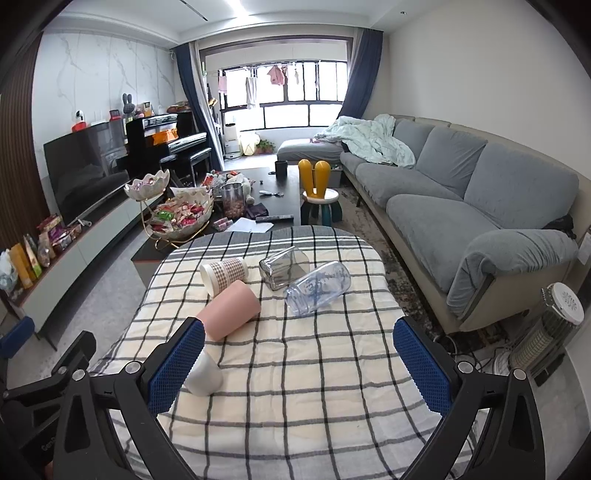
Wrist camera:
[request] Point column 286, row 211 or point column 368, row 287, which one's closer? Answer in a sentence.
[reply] In the comparison between point column 368, row 287 and point column 286, row 211, the closer to the camera is point column 368, row 287.
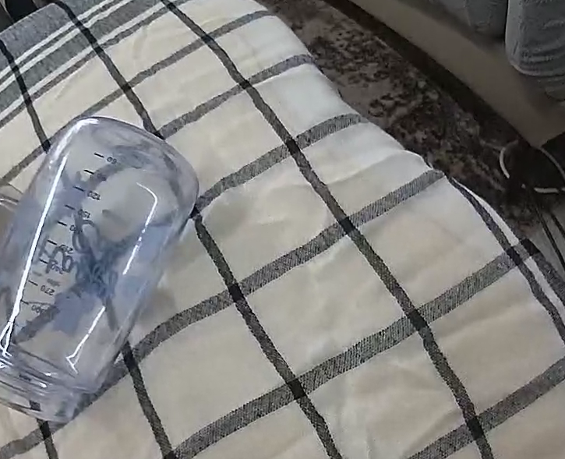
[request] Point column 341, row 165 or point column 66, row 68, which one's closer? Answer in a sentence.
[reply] In the comparison between point column 66, row 68 and point column 341, row 165, the closer to the camera is point column 341, row 165.
